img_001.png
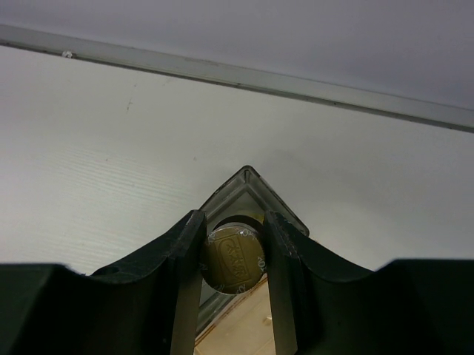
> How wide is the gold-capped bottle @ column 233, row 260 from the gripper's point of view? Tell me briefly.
About 1.0 inches, judging by the image.
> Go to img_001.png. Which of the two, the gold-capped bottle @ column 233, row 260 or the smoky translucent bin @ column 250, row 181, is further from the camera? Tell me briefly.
The smoky translucent bin, it's more distant.
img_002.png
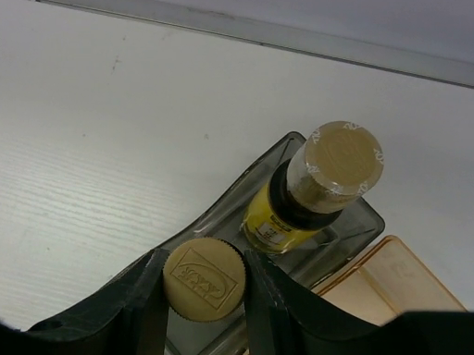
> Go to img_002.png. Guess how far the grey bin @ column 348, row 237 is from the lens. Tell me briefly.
I'd estimate 8.8 inches.
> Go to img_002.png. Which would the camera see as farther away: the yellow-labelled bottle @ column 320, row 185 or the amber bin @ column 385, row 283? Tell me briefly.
The amber bin is further.
